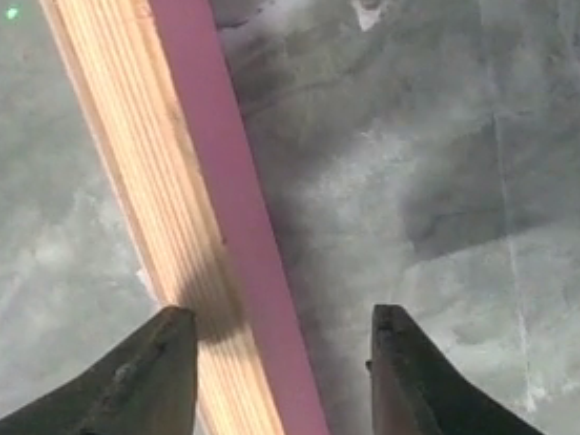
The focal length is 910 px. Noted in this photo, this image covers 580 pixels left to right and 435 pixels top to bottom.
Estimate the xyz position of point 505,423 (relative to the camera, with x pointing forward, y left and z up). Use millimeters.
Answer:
(93, -22, -21)

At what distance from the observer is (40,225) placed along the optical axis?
0.175 meters

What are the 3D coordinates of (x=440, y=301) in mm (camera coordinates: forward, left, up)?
(164, -27, -15)

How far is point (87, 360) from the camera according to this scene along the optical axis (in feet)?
0.639

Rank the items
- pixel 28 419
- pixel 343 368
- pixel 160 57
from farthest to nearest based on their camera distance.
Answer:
pixel 343 368 → pixel 160 57 → pixel 28 419

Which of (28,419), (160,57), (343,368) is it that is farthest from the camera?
(343,368)

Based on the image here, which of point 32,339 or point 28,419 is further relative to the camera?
point 32,339

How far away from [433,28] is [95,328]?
96 mm

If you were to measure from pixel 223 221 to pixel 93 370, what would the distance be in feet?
0.134

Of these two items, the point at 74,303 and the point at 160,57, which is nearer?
the point at 160,57

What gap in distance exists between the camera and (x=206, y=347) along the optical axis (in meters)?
0.159

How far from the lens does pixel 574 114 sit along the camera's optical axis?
13.6 cm

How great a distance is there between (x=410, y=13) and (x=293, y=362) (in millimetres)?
71

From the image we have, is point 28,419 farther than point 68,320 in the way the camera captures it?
No

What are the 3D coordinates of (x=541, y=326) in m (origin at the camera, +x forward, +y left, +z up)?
(0.162, -0.045, -0.019)

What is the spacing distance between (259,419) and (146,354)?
0.055 meters

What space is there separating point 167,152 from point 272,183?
0.080 ft

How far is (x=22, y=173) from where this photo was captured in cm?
16.8

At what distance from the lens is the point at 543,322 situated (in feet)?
0.528

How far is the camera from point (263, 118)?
14.9 cm

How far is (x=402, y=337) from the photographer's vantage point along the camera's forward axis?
0.406 feet

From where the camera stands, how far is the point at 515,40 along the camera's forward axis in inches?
5.18
